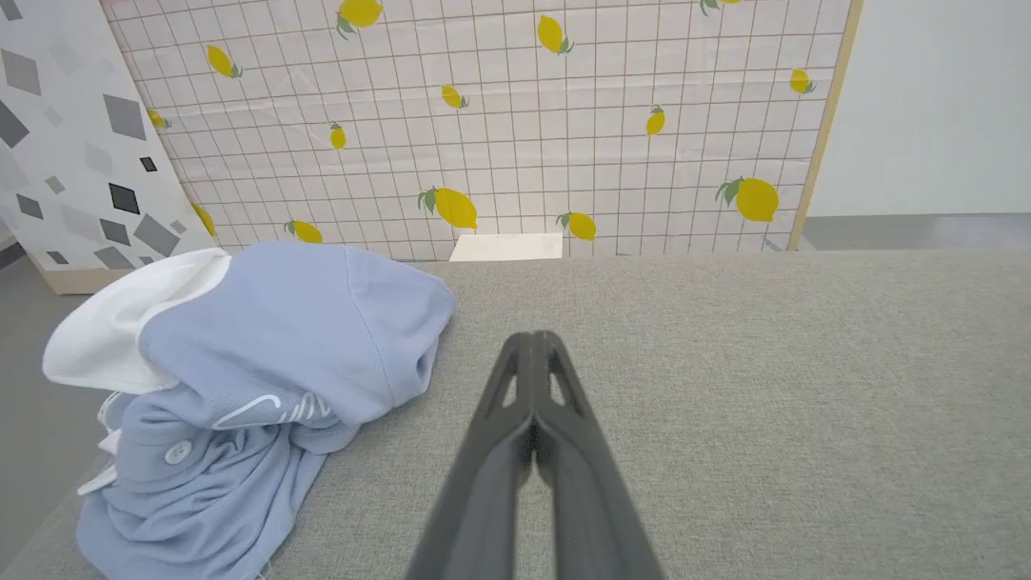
### Find the true width of the garment @ (262, 396). Roughly is fine. Tell me briefly.
The garment @ (262, 396) measures 20 cm across.

### Estimate how far from the lens the garment @ (262, 396) is. Roughly is fine. Tell me briefly.
The garment @ (262, 396) is at a depth of 22 cm.

